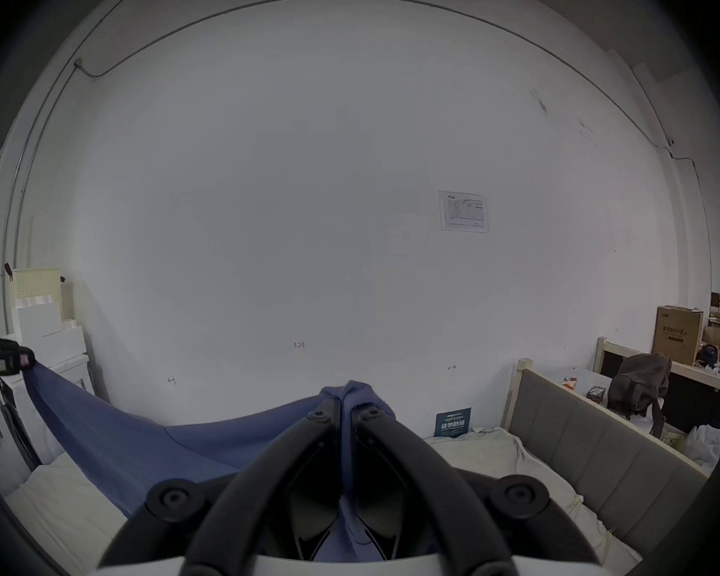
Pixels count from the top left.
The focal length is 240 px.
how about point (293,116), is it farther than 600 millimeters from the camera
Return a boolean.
true
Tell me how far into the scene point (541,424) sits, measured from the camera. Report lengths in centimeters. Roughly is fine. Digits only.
64
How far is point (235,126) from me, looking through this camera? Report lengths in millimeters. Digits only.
788
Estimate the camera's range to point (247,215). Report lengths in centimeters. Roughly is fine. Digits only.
82
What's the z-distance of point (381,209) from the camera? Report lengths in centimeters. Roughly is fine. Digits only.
86
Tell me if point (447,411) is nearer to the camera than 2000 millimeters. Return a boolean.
true
